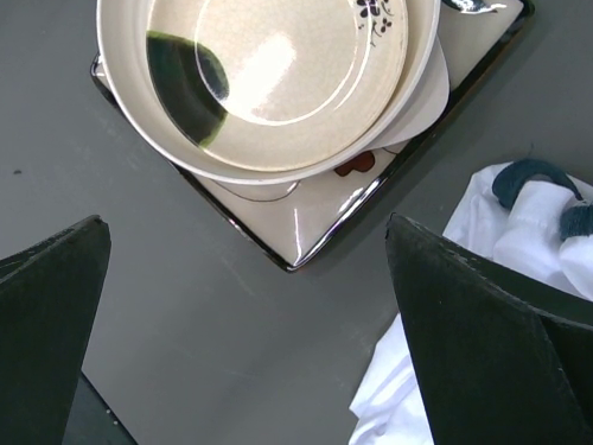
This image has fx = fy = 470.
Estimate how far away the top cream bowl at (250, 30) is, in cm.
27.0
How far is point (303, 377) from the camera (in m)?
0.30
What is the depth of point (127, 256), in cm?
34.3
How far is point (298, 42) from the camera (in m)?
0.27
